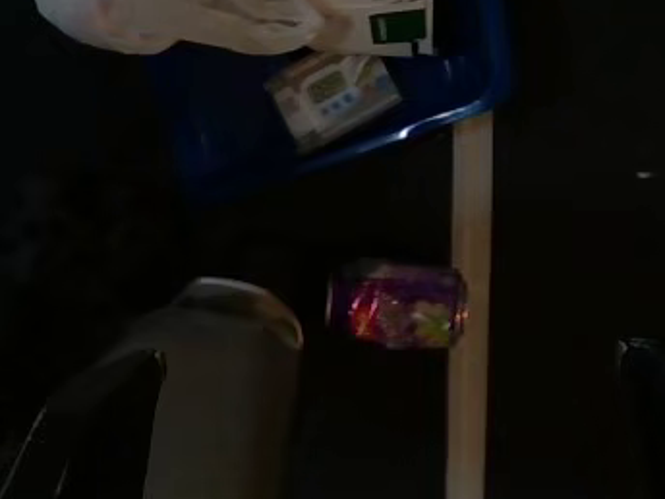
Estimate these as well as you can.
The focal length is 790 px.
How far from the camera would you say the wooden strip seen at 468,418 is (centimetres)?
~64.7 centimetres
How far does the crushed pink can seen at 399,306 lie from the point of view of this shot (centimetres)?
~58.5 centimetres
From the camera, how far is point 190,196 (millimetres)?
~651 millimetres
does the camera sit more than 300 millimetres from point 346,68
yep
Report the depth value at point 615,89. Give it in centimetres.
~61.0 centimetres
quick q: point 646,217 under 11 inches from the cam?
nope
